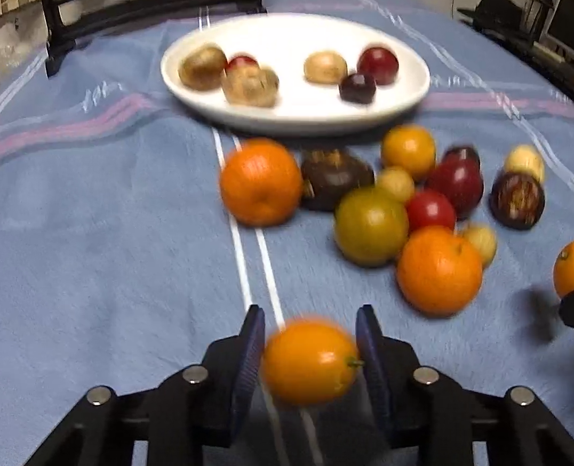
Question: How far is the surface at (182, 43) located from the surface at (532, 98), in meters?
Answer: Looks like 0.430 meters.

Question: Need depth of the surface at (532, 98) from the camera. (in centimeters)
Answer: 31.1 centimeters.

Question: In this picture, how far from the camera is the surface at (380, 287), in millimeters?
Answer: It's roughly 164 millimeters from the lens.

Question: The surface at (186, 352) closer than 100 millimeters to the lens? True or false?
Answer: False

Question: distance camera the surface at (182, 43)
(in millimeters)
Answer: Roughly 290 millimeters from the viewpoint.

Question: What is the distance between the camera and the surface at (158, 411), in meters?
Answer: Looks like 0.064 meters.

